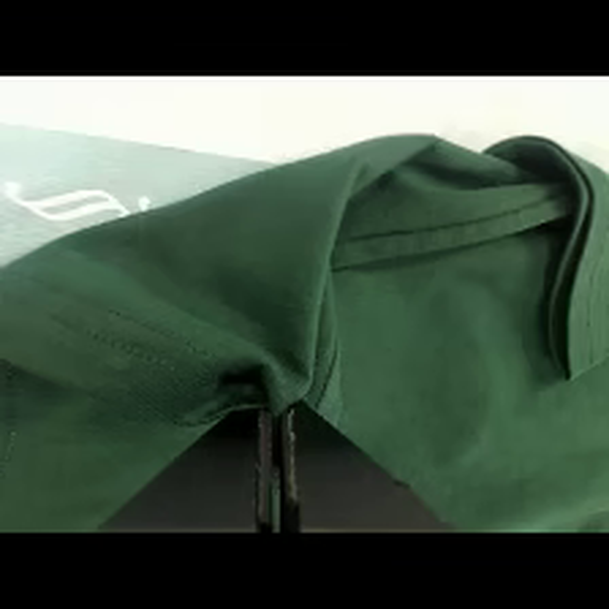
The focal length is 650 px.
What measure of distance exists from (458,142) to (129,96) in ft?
0.41

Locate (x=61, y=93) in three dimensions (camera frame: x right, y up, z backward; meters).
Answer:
(-0.057, 0.057, -0.168)

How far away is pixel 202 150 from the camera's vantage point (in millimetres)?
194

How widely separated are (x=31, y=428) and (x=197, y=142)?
0.09m

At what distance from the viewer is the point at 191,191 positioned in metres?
0.20

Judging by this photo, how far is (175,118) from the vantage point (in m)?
0.19

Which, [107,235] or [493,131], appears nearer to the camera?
[107,235]

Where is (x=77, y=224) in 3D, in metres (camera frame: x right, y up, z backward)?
(-0.057, 0.025, -0.182)

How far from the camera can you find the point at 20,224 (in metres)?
0.17

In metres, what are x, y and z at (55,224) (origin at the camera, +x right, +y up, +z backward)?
(-0.062, 0.025, -0.179)

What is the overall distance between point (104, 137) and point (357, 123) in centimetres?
8.5

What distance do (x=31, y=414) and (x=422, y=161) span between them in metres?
0.15

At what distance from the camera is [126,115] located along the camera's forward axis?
179 mm

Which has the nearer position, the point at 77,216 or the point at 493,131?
the point at 77,216

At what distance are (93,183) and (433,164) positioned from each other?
0.11m

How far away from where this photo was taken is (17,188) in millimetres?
171

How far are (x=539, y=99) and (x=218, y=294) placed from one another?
0.555 ft

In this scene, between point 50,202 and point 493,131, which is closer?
point 50,202

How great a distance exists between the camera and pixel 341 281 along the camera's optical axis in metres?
0.22

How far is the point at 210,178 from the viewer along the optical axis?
0.20 metres

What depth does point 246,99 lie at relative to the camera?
0.640ft
